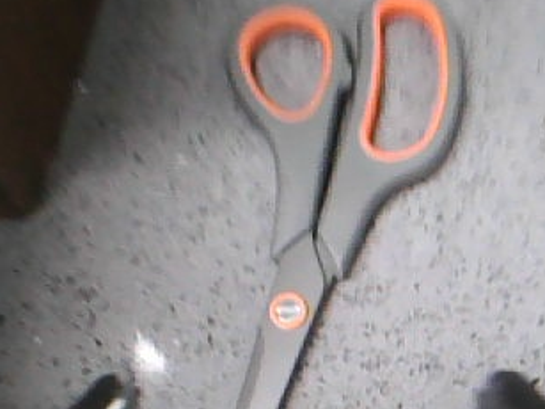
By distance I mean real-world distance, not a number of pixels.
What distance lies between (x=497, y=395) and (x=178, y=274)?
173 mm

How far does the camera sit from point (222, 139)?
0.284 metres

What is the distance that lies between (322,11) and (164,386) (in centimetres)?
13.8

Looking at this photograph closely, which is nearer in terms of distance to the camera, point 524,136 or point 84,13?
point 524,136

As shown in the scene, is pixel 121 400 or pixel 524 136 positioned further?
pixel 524 136

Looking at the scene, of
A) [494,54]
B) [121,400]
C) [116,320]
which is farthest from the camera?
[494,54]

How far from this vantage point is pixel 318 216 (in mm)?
262

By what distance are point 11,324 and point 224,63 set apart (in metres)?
0.108

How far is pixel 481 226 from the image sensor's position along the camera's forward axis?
10.38 inches

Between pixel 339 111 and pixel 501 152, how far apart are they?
0.174 ft

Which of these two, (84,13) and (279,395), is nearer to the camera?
(279,395)

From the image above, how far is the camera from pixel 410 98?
284 mm

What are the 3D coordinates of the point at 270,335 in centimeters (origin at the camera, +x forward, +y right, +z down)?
(25.0, 0.0, 3.7)

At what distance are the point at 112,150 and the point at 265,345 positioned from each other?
0.279 ft

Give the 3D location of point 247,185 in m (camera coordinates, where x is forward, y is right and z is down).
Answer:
(0.277, -0.008, -0.006)

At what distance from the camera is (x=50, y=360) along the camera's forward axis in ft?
0.851

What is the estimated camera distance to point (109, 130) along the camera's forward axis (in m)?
0.290

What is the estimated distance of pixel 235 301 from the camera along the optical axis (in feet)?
0.857

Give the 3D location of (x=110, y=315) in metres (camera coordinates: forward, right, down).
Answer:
(0.263, -0.048, 0.033)

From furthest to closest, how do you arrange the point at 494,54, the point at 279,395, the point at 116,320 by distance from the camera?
the point at 494,54
the point at 116,320
the point at 279,395

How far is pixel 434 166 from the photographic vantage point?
0.268 metres

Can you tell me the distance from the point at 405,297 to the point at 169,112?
100mm

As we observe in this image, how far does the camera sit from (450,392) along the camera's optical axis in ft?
0.800
